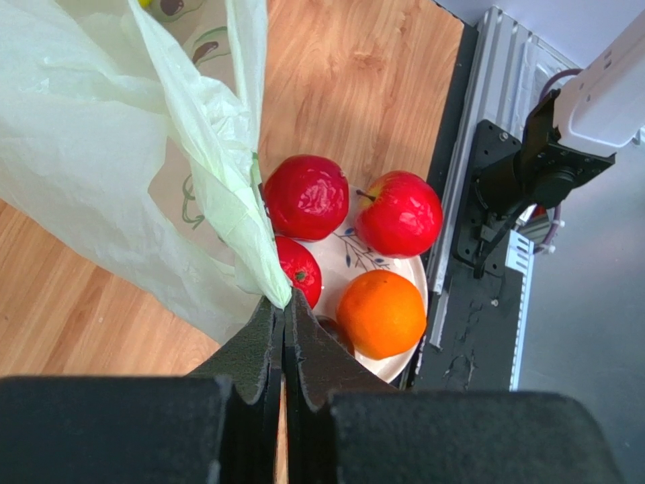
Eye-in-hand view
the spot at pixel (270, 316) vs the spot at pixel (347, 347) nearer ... the spot at pixel (270, 316)
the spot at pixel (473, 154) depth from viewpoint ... 0.548 meters
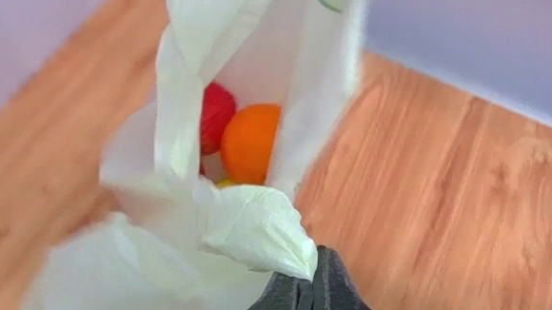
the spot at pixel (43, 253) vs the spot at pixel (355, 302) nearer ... the spot at pixel (355, 302)
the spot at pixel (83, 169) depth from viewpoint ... 0.614 meters
